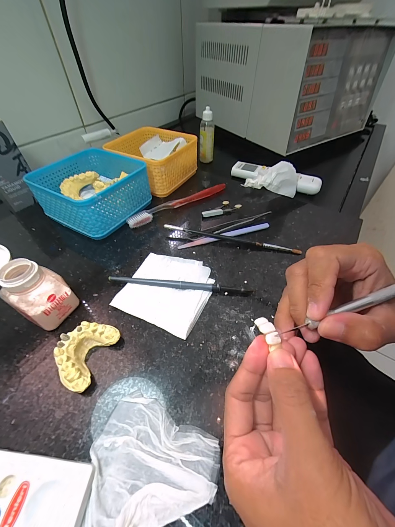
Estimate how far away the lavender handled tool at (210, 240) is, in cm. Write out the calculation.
Opposite edges: (178, 247), (269, 226)
Physical span across the view ≈ 13.3 cm
Apparent span = √((269 − 178)² + (247 − 226)²) = 93 px
Focal length ≈ 210 px
Distance from the camera = focal length × physical span ÷ apparent span = 210 × 13.3 ÷ 93 = 30.0 cm
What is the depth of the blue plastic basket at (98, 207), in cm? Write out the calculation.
Opposite edges: (43, 211), (146, 168)
Physical span across the view ≈ 17.4 cm
Apparent span = √((146 − 43)² + (211 − 168)²) = 112 px
Distance from the camera = focal length × physical span ÷ apparent span = 210 × 17.4 ÷ 112 = 32.6 cm
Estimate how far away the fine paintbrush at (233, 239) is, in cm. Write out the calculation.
Opposite edges: (165, 228), (302, 252)
Physical span across the view ≈ 19.2 cm
Apparent span = √((302 − 165)² + (252 − 228)²) = 139 px
Distance from the camera = focal length × physical span ÷ apparent span = 210 × 19.2 ÷ 139 = 29.0 cm
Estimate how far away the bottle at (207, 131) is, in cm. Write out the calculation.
Opposite edges: (207, 105), (206, 163)
Physical span across the view ≈ 13.3 cm
Apparent span = √((207 − 206)² + (163 − 105)²) = 58 px
Distance from the camera = focal length × physical span ÷ apparent span = 210 × 13.3 ÷ 58 = 48.2 cm
